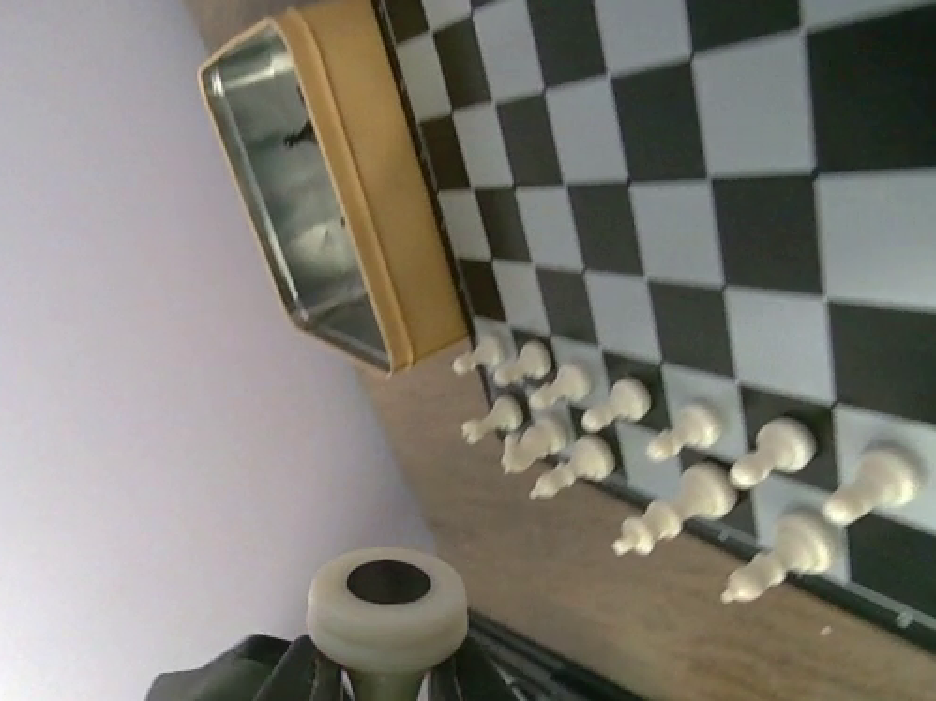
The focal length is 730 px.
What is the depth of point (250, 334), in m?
0.686
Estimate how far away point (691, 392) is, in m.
0.247
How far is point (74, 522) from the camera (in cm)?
63.8
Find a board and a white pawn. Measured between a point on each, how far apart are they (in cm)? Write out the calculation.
Board: at (700, 173), depth ≈ 20.3 cm
White pawn: at (786, 448), depth ≈ 21.1 cm
Gap across the image ≈ 8.3 cm
Depth gap = 21.1 - 20.3 = 0.8 cm
Distance = √(gap across the image² + depth gap²) = √(8.3² + 0.8²) = 8.3 cm
